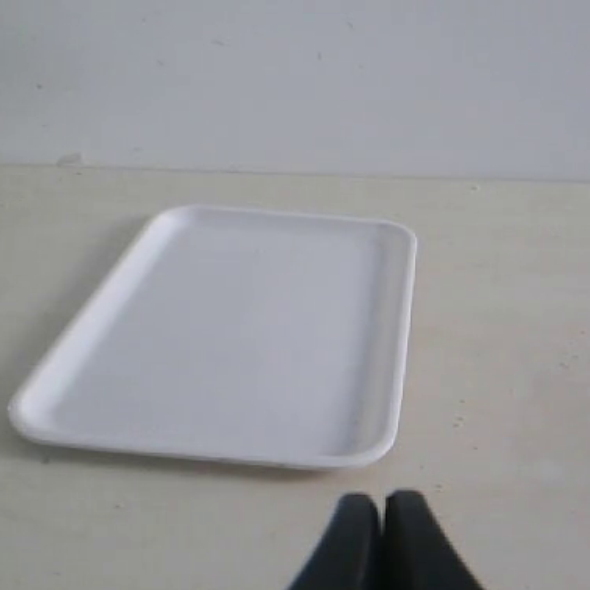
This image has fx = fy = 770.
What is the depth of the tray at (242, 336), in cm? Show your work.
Physical size ~ 19.7 cm
Opposite edges: (74, 320), (405, 350)
Size in the image = sqrt((405 - 74)**2 + (350 - 320)**2) = 332 px
Distance = focal length * physical size / size in the image = 770 * 19.7 / 332 = 45.7 cm
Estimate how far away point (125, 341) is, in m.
0.46
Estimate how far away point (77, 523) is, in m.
0.34
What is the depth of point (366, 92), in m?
0.63
